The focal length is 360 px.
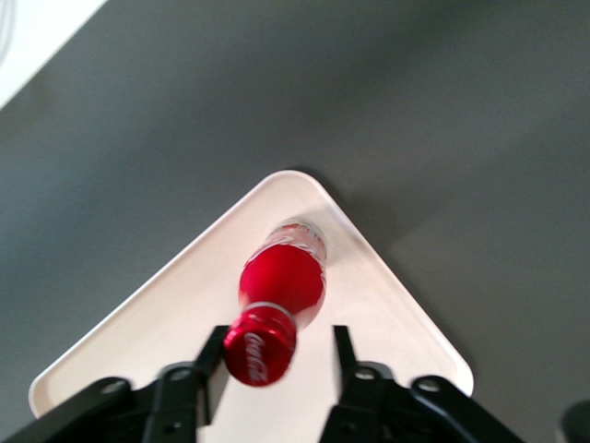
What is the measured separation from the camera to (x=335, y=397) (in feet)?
1.075

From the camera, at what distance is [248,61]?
0.987 feet

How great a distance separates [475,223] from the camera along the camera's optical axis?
0.979 feet

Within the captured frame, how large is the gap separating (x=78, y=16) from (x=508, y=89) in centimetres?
37.1

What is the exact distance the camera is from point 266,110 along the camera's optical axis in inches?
11.98

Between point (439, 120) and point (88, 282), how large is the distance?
1.163 feet

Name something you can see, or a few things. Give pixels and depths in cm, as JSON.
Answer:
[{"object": "bottle", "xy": [283, 278], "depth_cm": 17.4}, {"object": "tray", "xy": [387, 305], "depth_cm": 31.2}]

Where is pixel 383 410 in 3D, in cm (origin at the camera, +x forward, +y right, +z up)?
(9.1, 2.2, -4.9)

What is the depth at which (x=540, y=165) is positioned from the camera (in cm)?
28.7

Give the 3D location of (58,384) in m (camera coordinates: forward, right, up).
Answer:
(0.355, -0.243, -0.164)

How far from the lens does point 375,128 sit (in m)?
0.297

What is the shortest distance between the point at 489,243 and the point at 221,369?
25.4 centimetres

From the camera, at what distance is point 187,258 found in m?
0.326

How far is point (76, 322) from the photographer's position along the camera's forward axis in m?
0.349

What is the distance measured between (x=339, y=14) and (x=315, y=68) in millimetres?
47

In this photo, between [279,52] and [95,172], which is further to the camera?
[95,172]

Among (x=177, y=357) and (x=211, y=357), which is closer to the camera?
(x=211, y=357)
